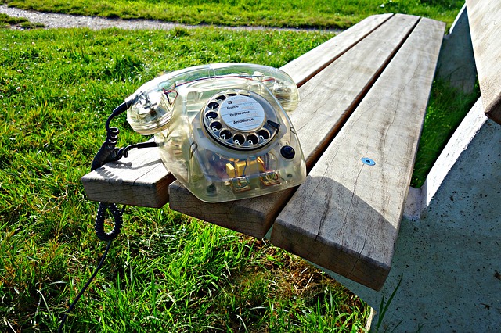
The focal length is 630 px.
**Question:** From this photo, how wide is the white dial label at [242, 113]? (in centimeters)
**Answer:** 5.9 cm

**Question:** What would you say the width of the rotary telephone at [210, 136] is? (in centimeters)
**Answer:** 18.2 cm

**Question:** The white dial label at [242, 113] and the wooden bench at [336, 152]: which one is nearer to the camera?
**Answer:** The white dial label

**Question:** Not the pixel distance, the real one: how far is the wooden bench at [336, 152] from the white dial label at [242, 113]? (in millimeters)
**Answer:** 196 mm

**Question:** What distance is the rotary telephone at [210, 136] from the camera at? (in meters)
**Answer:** 0.798 m

